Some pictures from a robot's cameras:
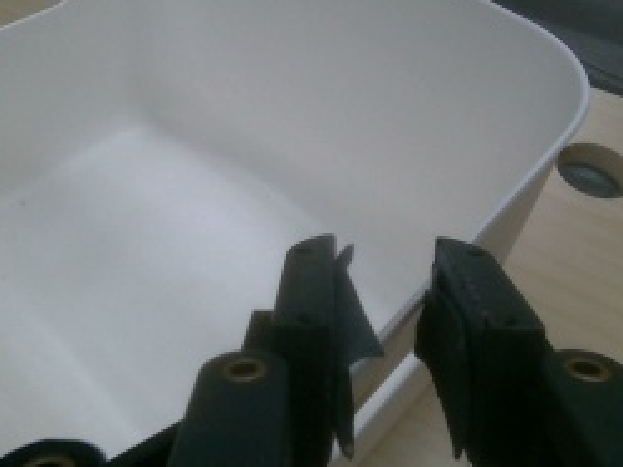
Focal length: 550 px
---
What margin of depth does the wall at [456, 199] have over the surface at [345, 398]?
0.16 m
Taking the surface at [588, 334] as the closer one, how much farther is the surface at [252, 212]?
0.04 m
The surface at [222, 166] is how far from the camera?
0.32 m
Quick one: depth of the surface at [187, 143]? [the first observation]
0.33 m
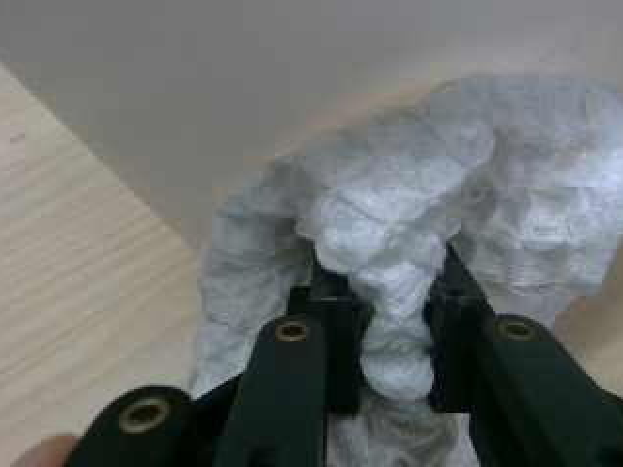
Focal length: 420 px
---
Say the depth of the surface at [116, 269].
0.18 m
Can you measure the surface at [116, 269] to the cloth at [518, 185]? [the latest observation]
0.16 m
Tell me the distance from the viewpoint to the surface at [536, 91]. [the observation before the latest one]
0.19 m
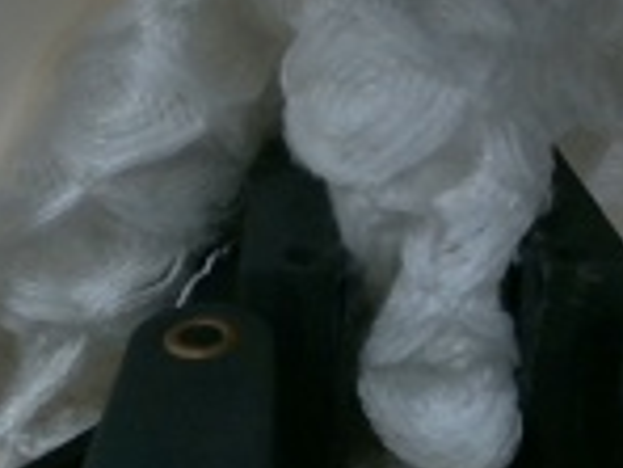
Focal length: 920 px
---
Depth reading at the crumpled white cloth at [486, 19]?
0.09 m
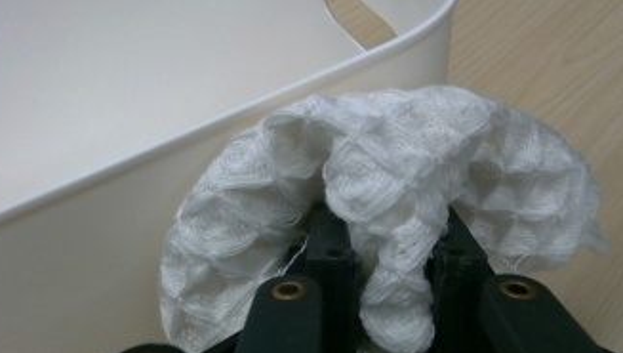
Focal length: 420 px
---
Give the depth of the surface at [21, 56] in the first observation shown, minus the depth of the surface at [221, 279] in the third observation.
0.19 m
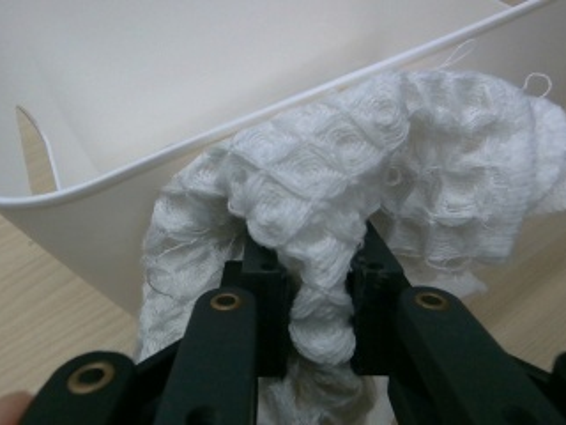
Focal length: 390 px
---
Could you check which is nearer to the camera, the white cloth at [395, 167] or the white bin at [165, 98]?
the white cloth
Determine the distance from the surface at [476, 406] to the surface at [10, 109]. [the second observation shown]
0.27 m
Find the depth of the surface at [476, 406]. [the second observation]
0.07 m
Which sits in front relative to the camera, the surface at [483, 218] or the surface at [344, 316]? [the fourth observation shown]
the surface at [344, 316]
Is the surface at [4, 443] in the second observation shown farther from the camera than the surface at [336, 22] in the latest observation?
no
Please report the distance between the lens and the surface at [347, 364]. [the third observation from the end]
0.08 m
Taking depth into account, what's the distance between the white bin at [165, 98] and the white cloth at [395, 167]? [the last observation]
0.24 m
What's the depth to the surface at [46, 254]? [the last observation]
0.27 m
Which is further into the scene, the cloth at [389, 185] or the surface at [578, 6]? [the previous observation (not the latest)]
the surface at [578, 6]
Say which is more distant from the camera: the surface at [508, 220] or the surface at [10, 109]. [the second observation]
the surface at [10, 109]
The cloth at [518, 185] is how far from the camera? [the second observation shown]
0.09 m
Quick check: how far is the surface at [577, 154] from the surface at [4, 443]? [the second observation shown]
0.20 m
